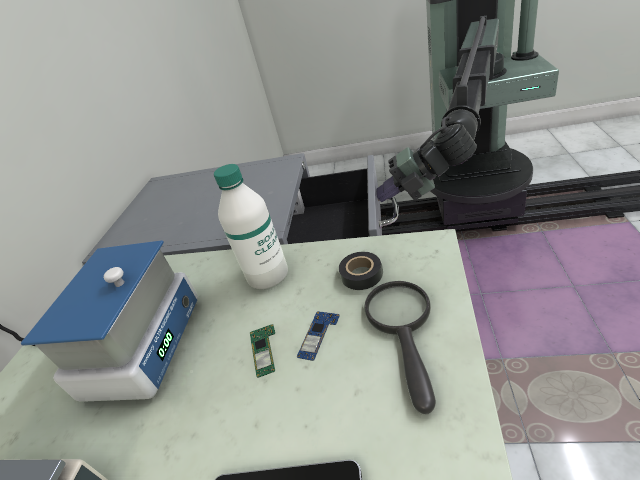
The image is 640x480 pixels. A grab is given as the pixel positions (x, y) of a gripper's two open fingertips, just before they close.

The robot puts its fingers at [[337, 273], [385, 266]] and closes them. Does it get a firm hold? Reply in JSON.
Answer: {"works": true}

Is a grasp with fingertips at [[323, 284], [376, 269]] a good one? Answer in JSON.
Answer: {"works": false, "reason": "finger_hits_object"}

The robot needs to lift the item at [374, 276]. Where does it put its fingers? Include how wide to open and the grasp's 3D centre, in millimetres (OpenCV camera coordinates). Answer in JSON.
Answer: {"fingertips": [[334, 278], [388, 267]], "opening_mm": 81, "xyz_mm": [61, 48, 584]}

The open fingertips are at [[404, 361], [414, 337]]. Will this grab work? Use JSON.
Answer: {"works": false, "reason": "too_narrow"}

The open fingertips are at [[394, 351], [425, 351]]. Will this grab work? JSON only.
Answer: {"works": true}

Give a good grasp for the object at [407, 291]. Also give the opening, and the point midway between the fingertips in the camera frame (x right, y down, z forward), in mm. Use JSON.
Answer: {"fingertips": [[363, 321], [435, 318]], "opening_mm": 90, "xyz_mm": [100, 102, 504]}

